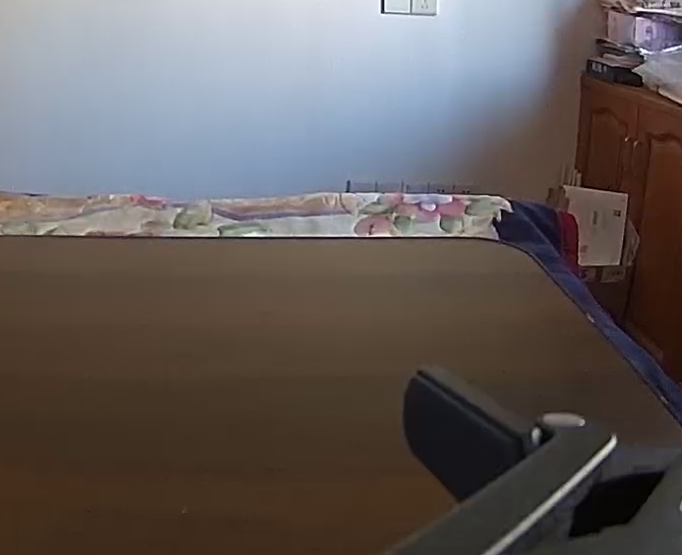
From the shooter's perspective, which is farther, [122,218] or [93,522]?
[122,218]

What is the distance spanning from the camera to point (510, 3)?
2.13 meters

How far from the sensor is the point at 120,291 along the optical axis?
1.484 ft

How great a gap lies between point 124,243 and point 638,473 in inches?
19.38

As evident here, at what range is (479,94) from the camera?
7.297 ft

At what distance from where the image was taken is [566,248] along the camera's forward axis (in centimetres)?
142.3

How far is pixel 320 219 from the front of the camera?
1.44 metres

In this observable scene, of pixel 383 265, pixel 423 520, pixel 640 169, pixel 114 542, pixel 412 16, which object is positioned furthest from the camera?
pixel 412 16

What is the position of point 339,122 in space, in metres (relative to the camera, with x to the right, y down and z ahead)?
(0.000, -0.470, 2.209)

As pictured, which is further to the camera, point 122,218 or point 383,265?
point 122,218

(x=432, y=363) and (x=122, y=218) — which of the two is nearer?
(x=432, y=363)

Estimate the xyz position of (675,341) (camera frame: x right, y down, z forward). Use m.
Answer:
(0.858, 0.175, 1.725)

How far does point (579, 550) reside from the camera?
67 millimetres

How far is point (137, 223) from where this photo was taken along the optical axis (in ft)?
4.50

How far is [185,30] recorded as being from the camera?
206.0 centimetres

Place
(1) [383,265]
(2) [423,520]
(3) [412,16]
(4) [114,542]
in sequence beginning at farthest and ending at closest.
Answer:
(3) [412,16] → (1) [383,265] → (2) [423,520] → (4) [114,542]

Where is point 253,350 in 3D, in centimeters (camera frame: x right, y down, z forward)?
(-4.6, 3.9, 39.3)

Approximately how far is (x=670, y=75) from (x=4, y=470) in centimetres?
188.2

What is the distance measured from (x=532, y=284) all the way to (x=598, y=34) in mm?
1986

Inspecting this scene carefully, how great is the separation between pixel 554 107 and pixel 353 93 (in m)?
0.66

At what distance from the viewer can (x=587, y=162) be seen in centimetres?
222.6

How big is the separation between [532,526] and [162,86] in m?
2.19

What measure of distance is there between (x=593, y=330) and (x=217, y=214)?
1.09m
